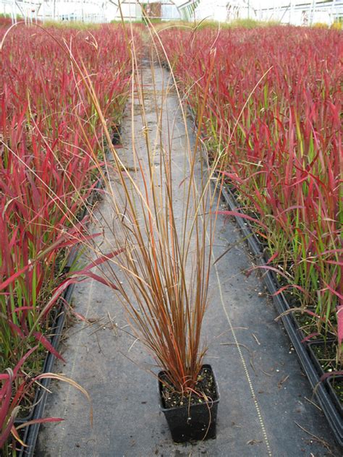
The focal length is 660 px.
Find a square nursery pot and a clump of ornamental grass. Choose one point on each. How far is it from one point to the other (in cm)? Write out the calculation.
Square nursery pot: at (192, 416), depth ≈ 100.3 cm
Clump of ornamental grass: at (157, 236), depth ≈ 106.8 cm
Difference across the image ≈ 28.1 cm
Depth difference = 106.8 - 100.3 = 6.5 cm
Total distance = √(difference across the image² + depth difference²) = √(28.1² + 6.5²) = 28.8 cm
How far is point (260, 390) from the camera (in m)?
1.120
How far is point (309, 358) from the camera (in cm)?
111.6
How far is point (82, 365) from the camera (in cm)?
119.2
